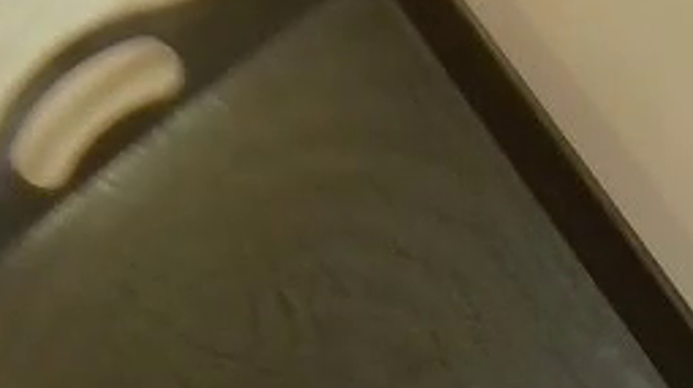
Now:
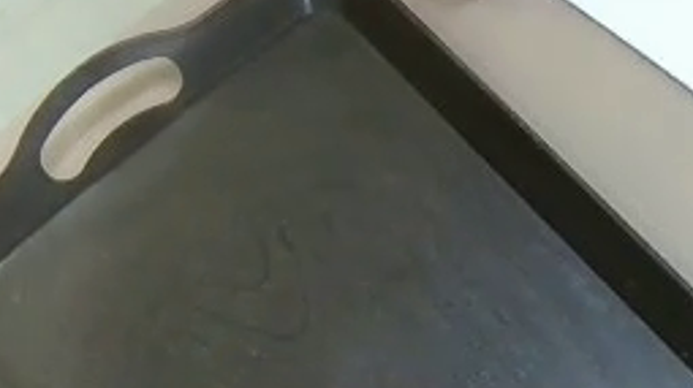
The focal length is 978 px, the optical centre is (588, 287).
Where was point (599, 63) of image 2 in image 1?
out of view
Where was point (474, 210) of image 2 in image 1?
[525, 285]
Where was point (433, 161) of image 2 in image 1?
[479, 207]
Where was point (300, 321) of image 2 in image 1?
out of view
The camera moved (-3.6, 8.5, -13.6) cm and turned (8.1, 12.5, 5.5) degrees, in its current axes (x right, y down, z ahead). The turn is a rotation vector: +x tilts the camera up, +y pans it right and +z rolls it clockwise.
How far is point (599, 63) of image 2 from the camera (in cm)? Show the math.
Same point in image 1: out of view, so can't triangulate
Estimated depth ≈ 47.7 cm
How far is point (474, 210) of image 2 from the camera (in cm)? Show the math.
Same point in image 1: (525, 285)
Lens distortion: small
Without the rotation = (525, 285) rotated by (-8.1, -12.5, -5.5) degrees = (309, 444)
Disparity in y = 444 - 210 = 234 px
Pixels from centre = 444 - 287 = 157 px
Depth = (focal length * move down - pixels from centre * move ahead) / disparity = (978 * 8.5 - 157 * (-13.6)) / 234 = (8313 - (-2135.2)) / 234 = 10448.2 / 234 = 44.7 cm
